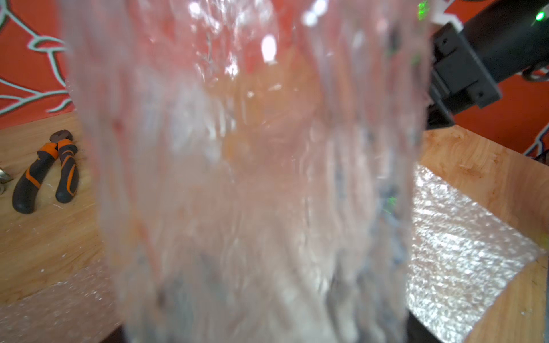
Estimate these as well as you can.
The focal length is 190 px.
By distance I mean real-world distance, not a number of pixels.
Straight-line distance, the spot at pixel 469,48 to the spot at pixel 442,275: 9.1 in.
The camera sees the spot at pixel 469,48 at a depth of 5.6 in.
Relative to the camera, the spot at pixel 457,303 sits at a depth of 8.4 in.
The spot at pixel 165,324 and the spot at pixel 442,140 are 21.6 in apart.
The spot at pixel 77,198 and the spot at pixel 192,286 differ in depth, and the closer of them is the spot at pixel 192,286.
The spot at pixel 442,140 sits 16.4 in from the camera.
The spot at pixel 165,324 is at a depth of 6.2 in.
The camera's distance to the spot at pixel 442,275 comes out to 9.1 in.
